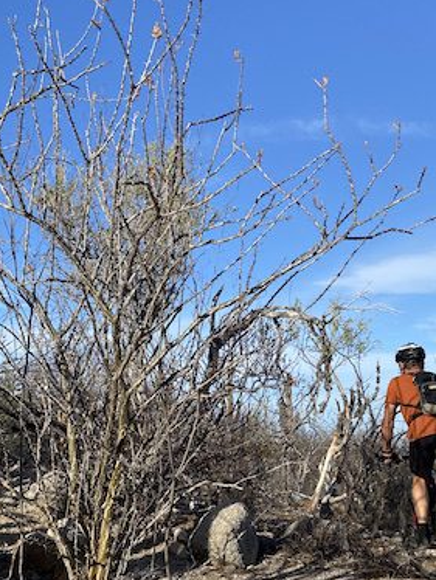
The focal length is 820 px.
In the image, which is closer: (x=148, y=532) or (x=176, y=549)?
(x=148, y=532)

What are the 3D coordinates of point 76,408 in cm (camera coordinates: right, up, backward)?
(-73, -61, -420)

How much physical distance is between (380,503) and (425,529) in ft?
4.93

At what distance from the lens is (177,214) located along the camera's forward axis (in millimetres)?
3915

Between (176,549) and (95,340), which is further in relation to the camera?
(176,549)

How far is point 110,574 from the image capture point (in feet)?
14.2

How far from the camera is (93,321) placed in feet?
13.3

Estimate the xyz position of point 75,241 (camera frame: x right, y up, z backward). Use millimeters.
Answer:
(-694, 236, -4017)

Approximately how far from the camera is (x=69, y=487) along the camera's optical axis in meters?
4.28

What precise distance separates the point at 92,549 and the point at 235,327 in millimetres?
1389

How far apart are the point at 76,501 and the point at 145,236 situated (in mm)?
1421

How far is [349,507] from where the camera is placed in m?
7.12

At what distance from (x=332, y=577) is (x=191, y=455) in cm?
208

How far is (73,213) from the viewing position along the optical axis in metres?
4.24

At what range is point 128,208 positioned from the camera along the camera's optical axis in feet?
15.2

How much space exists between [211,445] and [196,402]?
3.86 ft

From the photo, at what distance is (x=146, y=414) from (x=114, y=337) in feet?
1.90

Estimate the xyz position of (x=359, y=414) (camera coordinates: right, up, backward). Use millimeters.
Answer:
(828, -734, -4826)

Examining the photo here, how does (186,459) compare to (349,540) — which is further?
(349,540)

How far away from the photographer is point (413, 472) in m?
5.85

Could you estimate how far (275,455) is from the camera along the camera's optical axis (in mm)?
7364
